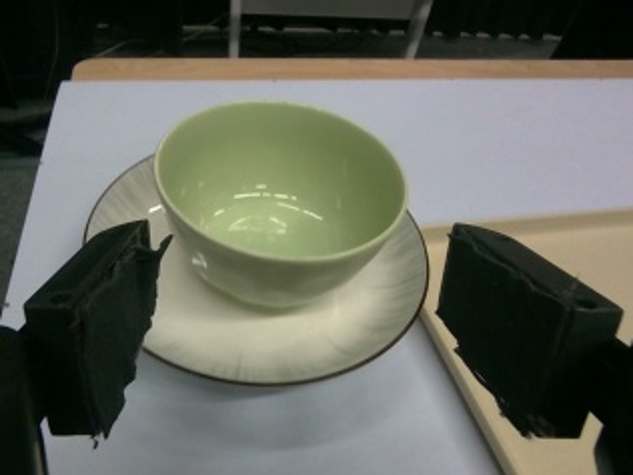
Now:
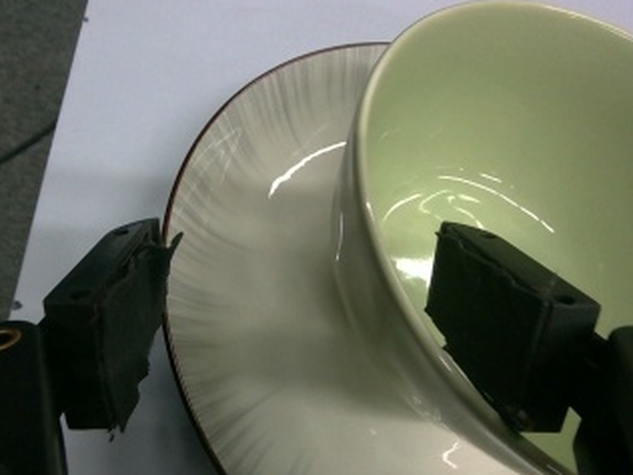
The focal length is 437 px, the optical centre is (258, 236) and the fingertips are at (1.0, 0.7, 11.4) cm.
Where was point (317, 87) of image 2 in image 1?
[149, 180]
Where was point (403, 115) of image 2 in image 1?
[191, 175]
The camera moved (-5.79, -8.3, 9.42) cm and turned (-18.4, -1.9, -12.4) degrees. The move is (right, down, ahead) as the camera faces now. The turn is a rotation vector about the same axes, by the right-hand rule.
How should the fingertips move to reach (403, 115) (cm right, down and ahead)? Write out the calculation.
Same point in image 1: (191, 175)
Lens distortion: small
Without the rotation = (191, 175) rotated by (18.4, 1.9, 12.4) degrees = (232, 8)
Disparity in x = 232 − 403 = -171 px
Pixels from centre = 232 − 258 = -26 px
Depth = (focal length × move right − pixels from centre × move ahead) / disparity = (437 × (-5.79) − (-26) × 9.42) / (-171) = (-2530.23 − (-244.92)) / (-171) = -2285.31 / (-171) = 13.4 cm
Right of the camera = (x − centre x) × depth / focal length = (403 − 258) × 13.4 / 437 = 4.4 cm
Down from the camera = (y − centre y) × depth / focal length = (115 − 236) × 13.4 / 437 = -3.7 cm
Offset = (right, down, depth) − fingertips = (4.4, -3.7, 13.4) − (1.0, 0.7, 11.4) = (3.4, -4.4, 2.0) cm
If I closed now, would that point be between the fingertips? no
